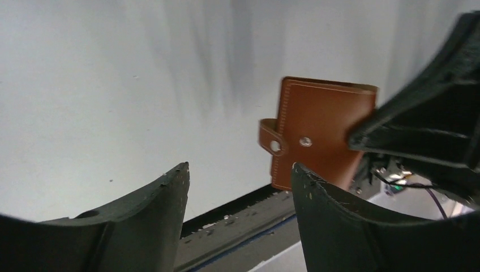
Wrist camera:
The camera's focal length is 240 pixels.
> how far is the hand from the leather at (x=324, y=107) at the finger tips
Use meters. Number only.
0.089
